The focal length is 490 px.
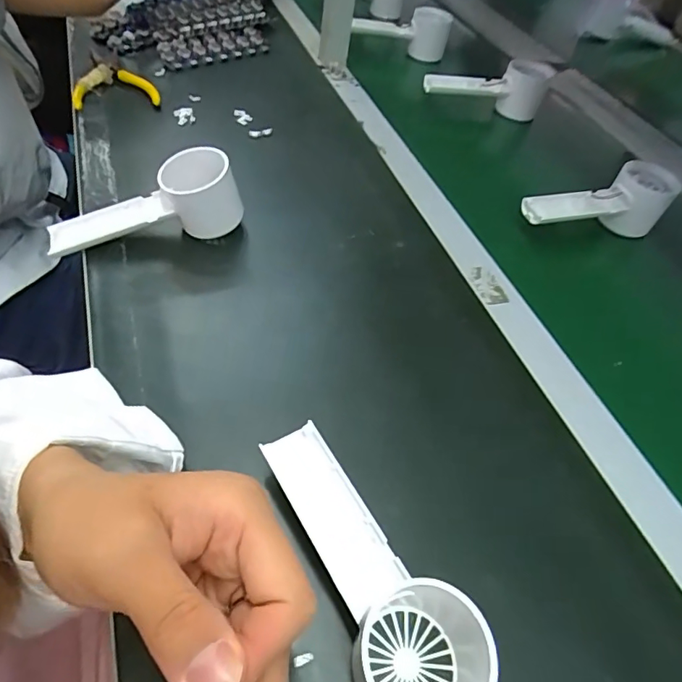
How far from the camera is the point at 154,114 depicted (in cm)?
53.8

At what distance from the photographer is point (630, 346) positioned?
605 mm

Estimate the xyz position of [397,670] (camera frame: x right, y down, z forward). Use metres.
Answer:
(0.028, 0.162, 0.241)

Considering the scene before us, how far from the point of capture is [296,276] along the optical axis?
0.409m

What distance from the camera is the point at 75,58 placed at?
0.615 m

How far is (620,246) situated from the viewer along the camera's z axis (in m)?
0.517

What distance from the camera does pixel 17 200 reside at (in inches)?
22.71

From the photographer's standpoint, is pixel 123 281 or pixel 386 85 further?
pixel 386 85

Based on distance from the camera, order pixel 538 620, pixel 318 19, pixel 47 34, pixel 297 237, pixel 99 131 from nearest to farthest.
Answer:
pixel 538 620 < pixel 297 237 < pixel 99 131 < pixel 47 34 < pixel 318 19

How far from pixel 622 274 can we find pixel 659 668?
1.329ft

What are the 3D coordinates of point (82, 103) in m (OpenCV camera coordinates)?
(-0.274, -0.251, 0.519)

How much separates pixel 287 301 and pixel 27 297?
0.541m

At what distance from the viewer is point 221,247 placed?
1.391 feet

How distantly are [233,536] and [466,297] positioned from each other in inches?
11.96

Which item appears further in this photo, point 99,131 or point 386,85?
point 386,85

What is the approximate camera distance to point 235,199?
1.361 ft

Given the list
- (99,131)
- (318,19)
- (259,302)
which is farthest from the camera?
(318,19)

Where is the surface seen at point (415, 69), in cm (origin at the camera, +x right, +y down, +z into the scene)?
(10.7, -39.0, 70.5)

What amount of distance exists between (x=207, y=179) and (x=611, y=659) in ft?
1.349

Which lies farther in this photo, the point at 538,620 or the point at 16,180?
the point at 16,180

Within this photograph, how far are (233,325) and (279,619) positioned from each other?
257mm

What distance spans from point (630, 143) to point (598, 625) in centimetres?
65.0

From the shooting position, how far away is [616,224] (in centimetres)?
49.0
